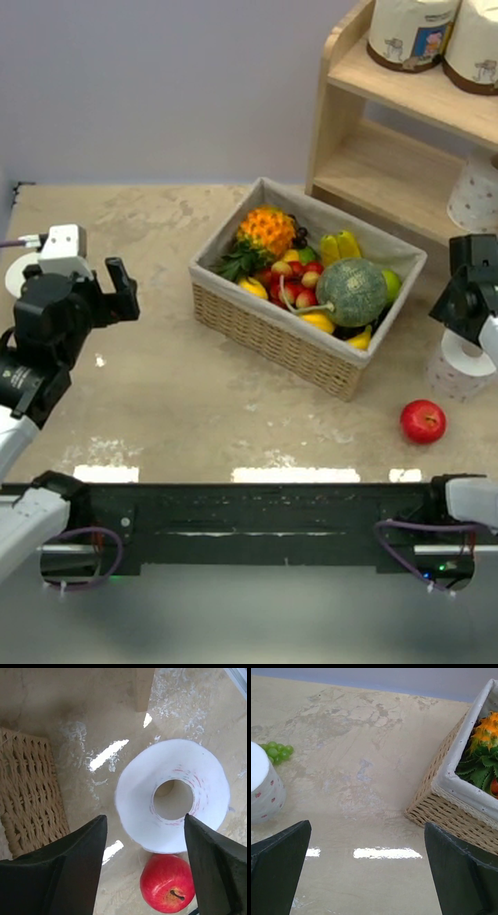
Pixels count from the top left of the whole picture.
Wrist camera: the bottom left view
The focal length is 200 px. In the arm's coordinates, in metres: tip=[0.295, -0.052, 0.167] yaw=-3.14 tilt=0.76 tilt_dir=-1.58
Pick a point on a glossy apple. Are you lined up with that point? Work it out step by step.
Glossy apple: pixel (166, 882)
Going straight down, the gripper lands at: (145, 810)
Offset right in the image: about 0.028 m
Offset up in the image: about -0.105 m
Image right, in the arm's axes = (cos(yaw), sin(yaw)) = (cos(-3.14), sin(-3.14)) = (-1.000, -0.002)
Image up, in the arm's axes = (-sin(yaw), cos(yaw)) = (0.002, -1.000)
Move = offset right * image right + offset up * image up = 0.028 * (-1.000, -0.002) + (-0.105) * (0.002, -1.000) = (-0.028, 0.105) m
Goal = tip + move = (0.295, -0.052) + (-0.028, 0.105) = (0.267, 0.053) m
Length of the move = sqrt((-0.028)^2 + 0.105^2) = 0.109 m
Lined up (within 0.02 m)? 0.109 >= 0.02, so no
